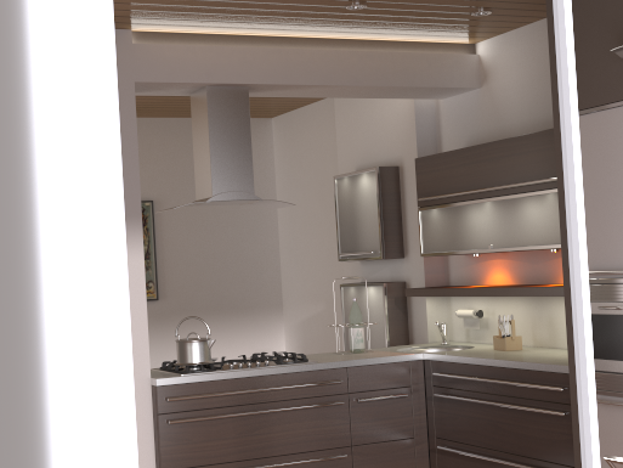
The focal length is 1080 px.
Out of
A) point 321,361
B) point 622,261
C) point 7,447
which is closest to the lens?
point 7,447

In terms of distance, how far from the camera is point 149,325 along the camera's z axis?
854 cm

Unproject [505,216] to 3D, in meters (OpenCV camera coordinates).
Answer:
(1.03, -0.09, 5.82)

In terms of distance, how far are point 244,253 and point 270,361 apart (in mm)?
3212

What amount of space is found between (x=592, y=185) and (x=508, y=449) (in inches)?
57.7

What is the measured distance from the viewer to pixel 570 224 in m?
2.43

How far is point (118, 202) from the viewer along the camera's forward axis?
1.92m

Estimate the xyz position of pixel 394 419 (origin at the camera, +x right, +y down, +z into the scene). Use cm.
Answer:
(46, 103, 601)

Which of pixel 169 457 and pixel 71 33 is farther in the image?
pixel 169 457

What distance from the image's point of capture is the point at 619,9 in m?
4.60

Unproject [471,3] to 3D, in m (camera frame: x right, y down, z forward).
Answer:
(0.80, -1.16, 5.47)

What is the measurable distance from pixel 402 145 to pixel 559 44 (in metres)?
4.57

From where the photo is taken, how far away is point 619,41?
181 inches

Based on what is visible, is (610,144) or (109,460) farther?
(610,144)

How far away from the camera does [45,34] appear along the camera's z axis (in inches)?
72.8

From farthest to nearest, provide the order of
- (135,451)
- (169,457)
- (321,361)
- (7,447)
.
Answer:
1. (321,361)
2. (169,457)
3. (135,451)
4. (7,447)

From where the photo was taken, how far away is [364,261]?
7.50 m

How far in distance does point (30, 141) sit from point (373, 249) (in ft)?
17.5

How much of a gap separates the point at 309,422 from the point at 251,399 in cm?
36

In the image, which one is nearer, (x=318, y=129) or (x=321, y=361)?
(x=321, y=361)

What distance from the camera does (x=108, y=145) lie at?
1919 millimetres

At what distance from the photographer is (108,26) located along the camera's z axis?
6.33 ft

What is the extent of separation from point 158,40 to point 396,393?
2.32 m
